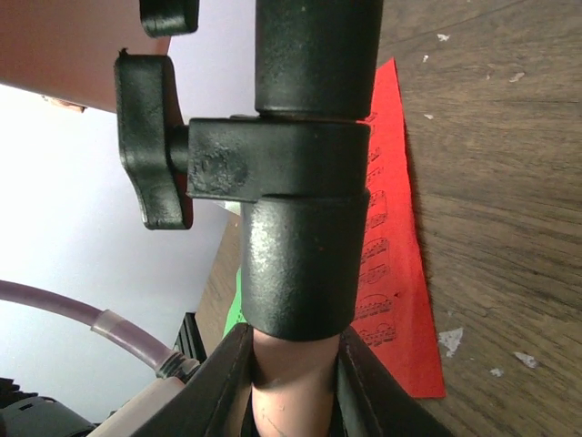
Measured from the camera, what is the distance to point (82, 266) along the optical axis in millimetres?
645

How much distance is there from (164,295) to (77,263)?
0.558ft

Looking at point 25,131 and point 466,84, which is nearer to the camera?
point 466,84

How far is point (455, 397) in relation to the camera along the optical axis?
200 millimetres

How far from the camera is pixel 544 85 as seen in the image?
0.204 meters

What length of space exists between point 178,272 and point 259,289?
0.686 m

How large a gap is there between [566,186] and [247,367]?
0.189m

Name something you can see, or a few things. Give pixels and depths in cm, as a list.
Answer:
- collar (305, 174): 6.6 cm

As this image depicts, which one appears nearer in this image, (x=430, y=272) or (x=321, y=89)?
(x=321, y=89)

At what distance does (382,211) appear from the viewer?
0.293 m

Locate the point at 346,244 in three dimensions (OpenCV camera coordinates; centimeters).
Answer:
(1.2, 0.5, 7.2)

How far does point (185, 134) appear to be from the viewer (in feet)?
0.261

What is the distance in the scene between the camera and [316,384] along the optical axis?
0.268 ft

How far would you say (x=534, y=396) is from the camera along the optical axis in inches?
6.59

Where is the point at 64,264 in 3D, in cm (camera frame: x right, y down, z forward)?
(-40.4, 8.3, 63.1)

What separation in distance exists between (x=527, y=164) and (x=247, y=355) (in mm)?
199

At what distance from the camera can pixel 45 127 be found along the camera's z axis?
1.868ft

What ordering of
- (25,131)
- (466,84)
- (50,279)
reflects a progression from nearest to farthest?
(466,84) → (25,131) → (50,279)
